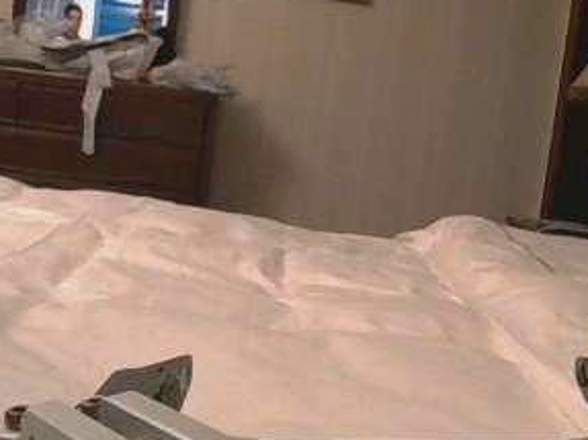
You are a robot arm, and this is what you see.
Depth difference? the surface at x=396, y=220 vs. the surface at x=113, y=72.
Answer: Estimated 0.62 metres.
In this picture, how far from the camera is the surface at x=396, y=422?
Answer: Approximately 0.68 metres.
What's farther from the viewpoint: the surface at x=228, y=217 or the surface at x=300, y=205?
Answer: The farther one is the surface at x=300, y=205.
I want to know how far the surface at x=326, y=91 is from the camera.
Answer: 3.75 metres.
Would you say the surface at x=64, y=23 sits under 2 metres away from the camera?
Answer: no
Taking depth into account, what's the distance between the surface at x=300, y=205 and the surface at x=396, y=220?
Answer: That's roughly 0.47 metres.
